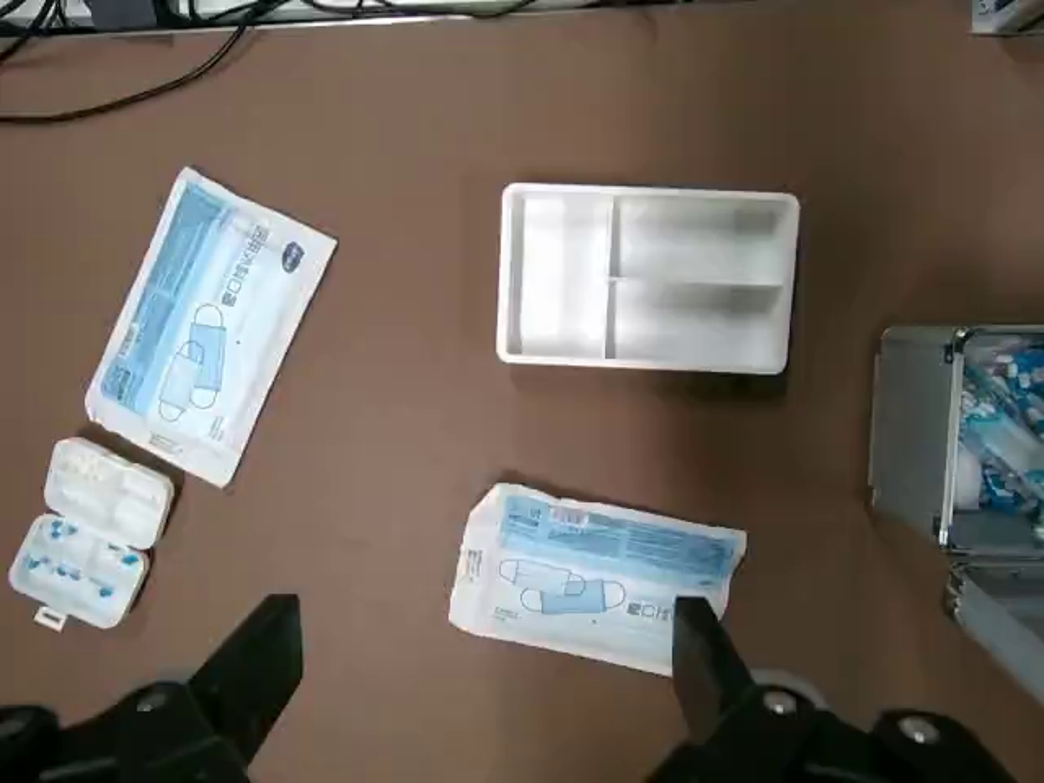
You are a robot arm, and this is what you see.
[request] If a hand at the photo's centre reaches for the pill box near column 82, row 563, does it go left or right?
[reply] Left.
[request] If arms enter from the left and right edges of the photo and the nearer arm always does the grasp, should the left arm take the pill box near column 82, row 563?
[reply] Yes.
